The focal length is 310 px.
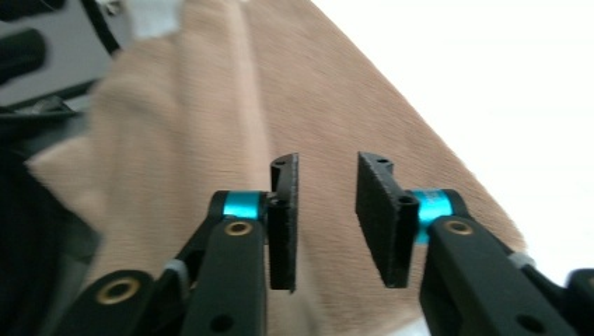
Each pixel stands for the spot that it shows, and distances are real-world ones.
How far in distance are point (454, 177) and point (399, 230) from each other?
5.63 inches

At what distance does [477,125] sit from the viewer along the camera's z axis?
22.0cm

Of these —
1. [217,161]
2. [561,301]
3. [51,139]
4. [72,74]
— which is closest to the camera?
[561,301]

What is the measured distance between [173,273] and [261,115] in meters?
0.191

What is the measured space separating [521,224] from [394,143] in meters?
0.090

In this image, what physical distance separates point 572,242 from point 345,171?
0.430ft

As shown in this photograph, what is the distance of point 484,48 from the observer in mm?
271

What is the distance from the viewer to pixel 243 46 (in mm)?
286

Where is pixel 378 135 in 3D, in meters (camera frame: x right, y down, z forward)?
(0.060, -0.024, 0.223)

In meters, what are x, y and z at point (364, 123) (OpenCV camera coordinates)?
(0.052, -0.033, 0.230)

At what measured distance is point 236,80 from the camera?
0.261 m

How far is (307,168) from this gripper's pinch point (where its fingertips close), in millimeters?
99

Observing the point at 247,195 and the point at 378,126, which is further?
the point at 378,126

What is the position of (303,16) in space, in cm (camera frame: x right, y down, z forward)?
(0.7, -15.3, 30.6)

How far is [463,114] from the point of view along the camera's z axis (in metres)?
0.228

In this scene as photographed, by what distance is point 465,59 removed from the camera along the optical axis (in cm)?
26.4

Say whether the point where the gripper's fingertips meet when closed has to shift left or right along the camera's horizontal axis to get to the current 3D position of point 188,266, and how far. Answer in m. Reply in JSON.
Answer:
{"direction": "left", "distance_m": 0.032}

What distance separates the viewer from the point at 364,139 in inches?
8.75

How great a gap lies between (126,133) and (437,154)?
237mm

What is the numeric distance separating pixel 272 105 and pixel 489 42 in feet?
0.677

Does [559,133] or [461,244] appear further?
[559,133]

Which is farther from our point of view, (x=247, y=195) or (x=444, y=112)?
(x=444, y=112)

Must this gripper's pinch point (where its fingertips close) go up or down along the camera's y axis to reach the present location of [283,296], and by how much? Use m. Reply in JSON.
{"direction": "down", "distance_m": 0.062}

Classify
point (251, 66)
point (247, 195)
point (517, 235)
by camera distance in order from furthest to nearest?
point (251, 66)
point (517, 235)
point (247, 195)

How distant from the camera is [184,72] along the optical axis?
268 mm

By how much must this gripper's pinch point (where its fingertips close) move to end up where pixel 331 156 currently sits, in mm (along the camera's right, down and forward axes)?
(16, -15, 104)

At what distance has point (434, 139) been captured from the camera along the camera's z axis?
0.211m
